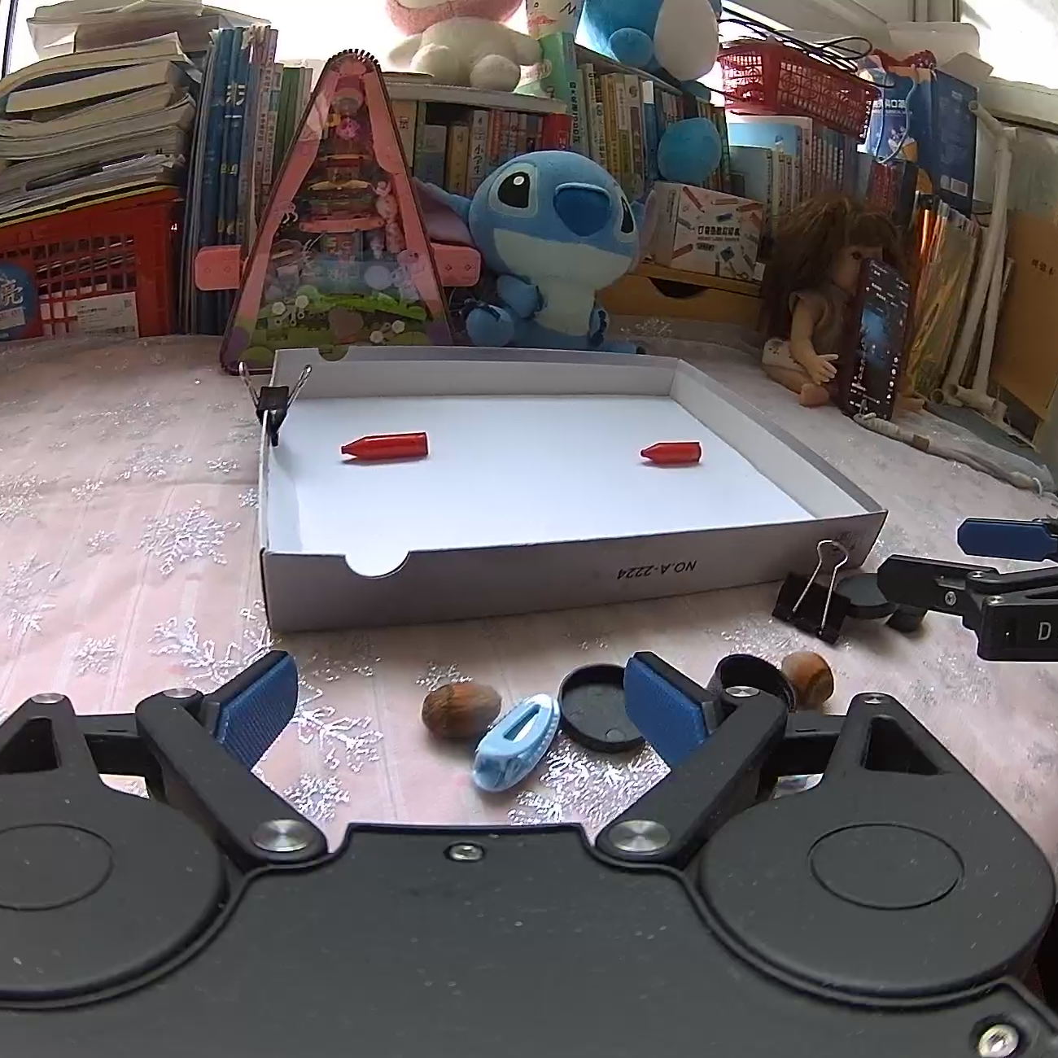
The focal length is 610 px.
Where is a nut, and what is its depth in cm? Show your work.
Position in the image: (459, 710)
Edge pixels: (421, 712), (500, 712)
Span in pixels = 500 - 421 = 79 px
Real span ≈ 2.3 cm
Distance from the camera = focal length * real span / span in pixels = 610 * 2.3 / 79 = 17.8 cm
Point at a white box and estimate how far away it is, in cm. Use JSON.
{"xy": [754, 570], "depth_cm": 25.0}
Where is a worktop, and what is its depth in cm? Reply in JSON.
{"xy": [22, 522], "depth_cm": 23.3}
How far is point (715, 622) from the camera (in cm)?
23.1
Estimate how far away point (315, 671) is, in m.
0.190
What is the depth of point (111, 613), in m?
0.195
